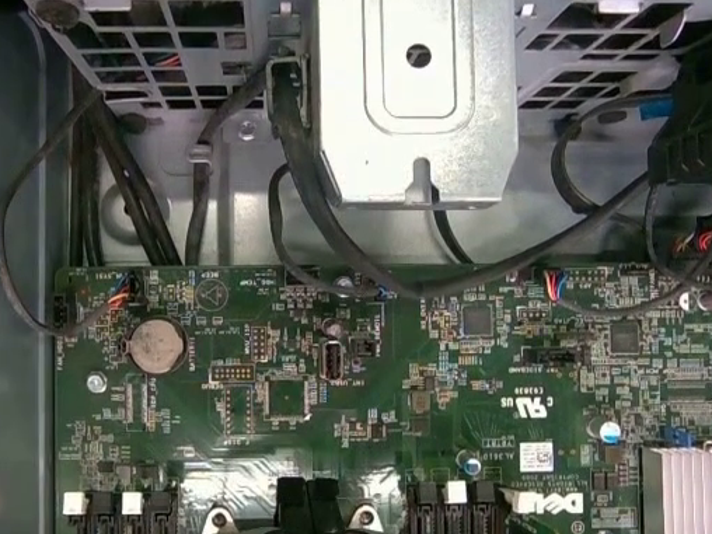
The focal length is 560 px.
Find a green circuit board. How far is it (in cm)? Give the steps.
Position in the image: (377, 393)
Endpoints: (56, 354), (640, 450)
Size in the image = sqrt((640 - 56)^2 + (450 - 354)^2) = 592 px
True size: about 22.8 cm
Distance = focal length * true size / size in the image = 560 * 22.8 / 592 = 21.6 cm
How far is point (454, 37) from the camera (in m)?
0.134
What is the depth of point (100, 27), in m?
0.154
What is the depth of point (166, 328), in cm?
20.6
